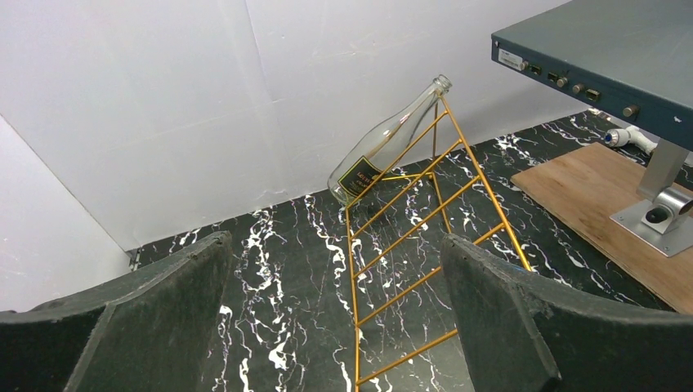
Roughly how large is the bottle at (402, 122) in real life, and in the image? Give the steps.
Actual size ≈ 29.7 cm
Endpoints: (332, 194), (447, 78)
Size in pixels = √((447 - 332)² + (194 - 78)²) = 163 px
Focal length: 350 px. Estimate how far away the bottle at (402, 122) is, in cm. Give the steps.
Depth = focal length × actual size / size in pixels = 350 × 29.7 / 163 = 63.8 cm
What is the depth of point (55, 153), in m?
0.609
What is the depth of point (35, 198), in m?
0.570
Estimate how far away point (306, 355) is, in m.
0.525
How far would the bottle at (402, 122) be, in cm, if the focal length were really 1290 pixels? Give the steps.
Depth = focal length × actual size / size in pixels = 1290 × 29.7 / 163 = 235.0 cm
